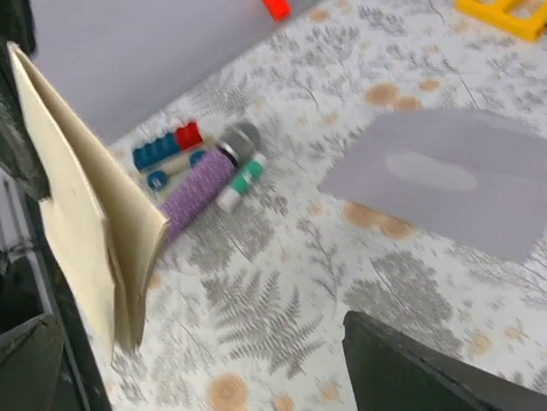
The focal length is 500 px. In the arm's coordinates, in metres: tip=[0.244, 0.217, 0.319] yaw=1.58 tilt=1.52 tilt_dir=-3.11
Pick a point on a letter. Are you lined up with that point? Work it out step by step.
Letter: at (92, 220)
Going straight down, the gripper lands at: (201, 321)
Offset right in the picture ≈ -0.015 m
Offset up in the picture ≈ 0.013 m
Picture right, in the arm's axes = (cos(yaw), sin(yaw)) = (cos(1.58), sin(1.58)) = (-0.009, 1.000)
Picture up, in the arm's axes = (-sin(yaw), cos(yaw)) = (-1.000, -0.009)
Move = offset right * picture right + offset up * picture up = -0.015 * (-0.009, 1.000) + 0.013 * (-1.000, -0.009) = (-0.013, -0.015) m
Goal = tip + move = (0.244, 0.217) + (-0.013, -0.015) = (0.231, 0.202) m
Distance to move = sqrt((-0.013)^2 + (-0.015)^2) = 0.01985 m
Lined up (within 0.02 m)? 0.01985 < 0.02, so yes
